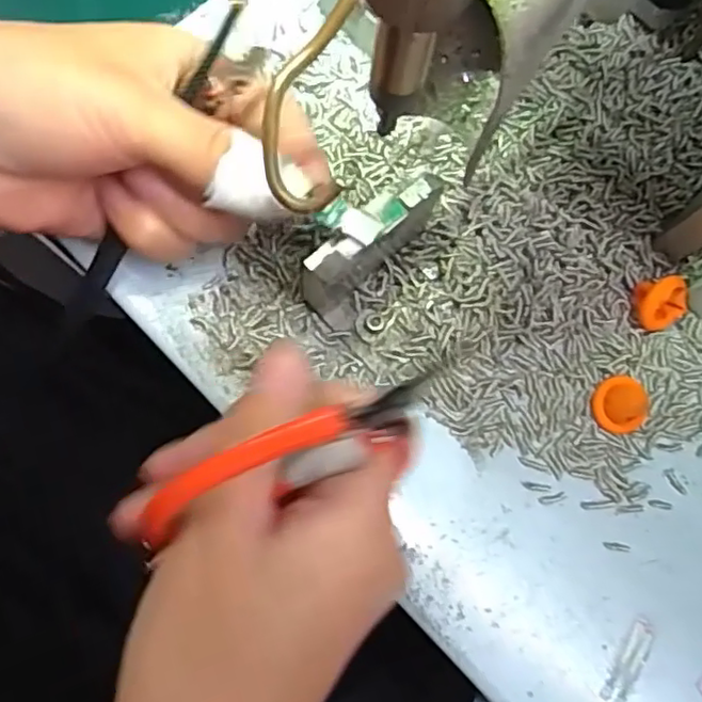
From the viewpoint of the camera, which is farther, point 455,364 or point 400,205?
point 455,364

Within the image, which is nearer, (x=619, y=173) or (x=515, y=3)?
(x=515, y=3)

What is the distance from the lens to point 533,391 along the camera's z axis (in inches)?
9.09

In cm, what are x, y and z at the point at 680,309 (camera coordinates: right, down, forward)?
(11.8, -1.5, 23.5)

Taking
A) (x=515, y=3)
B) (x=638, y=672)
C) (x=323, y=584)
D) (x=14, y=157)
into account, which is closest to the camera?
(x=515, y=3)

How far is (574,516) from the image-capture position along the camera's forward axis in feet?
0.73

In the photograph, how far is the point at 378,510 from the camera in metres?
0.16

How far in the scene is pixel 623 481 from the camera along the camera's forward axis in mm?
227

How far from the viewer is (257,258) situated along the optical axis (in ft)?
0.77

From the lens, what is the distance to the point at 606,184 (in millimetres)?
248

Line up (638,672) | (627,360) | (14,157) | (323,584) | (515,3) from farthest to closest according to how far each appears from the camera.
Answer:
1. (627,360)
2. (638,672)
3. (14,157)
4. (323,584)
5. (515,3)

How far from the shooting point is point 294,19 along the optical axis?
0.26 m

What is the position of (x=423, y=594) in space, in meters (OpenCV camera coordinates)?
(0.024, 0.080, 0.214)

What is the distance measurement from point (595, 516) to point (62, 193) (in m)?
0.20

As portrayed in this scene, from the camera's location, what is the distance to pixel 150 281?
0.23 meters

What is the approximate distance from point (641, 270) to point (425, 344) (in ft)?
0.29

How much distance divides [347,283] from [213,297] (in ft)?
0.15

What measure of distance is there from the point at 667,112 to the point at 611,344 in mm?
98

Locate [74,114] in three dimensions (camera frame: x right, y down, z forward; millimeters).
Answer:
(-71, -61, 169)

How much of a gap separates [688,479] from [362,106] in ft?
0.59

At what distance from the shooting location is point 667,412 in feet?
0.77

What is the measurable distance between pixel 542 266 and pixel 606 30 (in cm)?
10.8

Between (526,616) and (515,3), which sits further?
(526,616)
